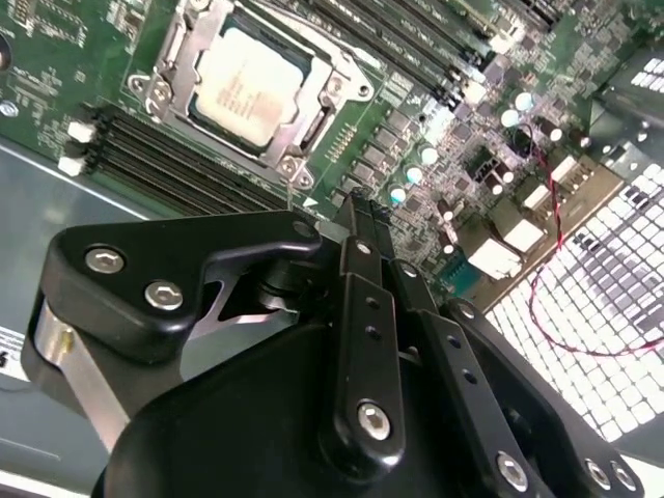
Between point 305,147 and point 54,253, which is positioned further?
point 305,147

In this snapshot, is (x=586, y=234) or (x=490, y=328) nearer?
(x=490, y=328)

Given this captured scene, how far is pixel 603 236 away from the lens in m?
0.18

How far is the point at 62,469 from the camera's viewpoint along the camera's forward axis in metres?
0.12

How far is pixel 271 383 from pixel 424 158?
163 millimetres

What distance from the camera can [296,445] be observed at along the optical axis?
6.1cm

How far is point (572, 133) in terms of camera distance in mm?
203

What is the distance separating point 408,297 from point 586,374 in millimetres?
99

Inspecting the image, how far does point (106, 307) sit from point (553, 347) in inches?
6.90

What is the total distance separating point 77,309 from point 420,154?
0.17 metres

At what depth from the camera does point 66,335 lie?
2.83 inches

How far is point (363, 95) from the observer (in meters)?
0.20

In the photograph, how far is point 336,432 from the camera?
59mm

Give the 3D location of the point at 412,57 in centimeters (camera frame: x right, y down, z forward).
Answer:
(3.7, -8.6, 18.7)

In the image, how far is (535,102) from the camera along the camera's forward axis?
0.20 meters

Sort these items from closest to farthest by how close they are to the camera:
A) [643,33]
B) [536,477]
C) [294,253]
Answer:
[536,477] → [294,253] → [643,33]

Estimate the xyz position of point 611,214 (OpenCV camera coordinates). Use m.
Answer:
(0.126, -0.015, 0.182)

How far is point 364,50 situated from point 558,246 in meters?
0.13

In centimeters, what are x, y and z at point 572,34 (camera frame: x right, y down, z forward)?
(10.9, -9.5, 18.3)

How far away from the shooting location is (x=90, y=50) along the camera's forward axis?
0.19 m

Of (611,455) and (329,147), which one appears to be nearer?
(611,455)

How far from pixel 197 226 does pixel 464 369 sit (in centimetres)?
6.5

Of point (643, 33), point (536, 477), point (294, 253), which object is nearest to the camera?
point (536, 477)
